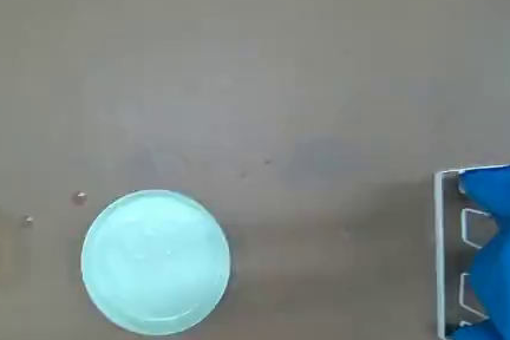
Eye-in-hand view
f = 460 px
### Does a rightward nudge carry the plate at x=157, y=261 toward the centre or away from the centre of the image?
toward the centre

### Which side of the image is free of the plate at x=157, y=261, left or right?
right

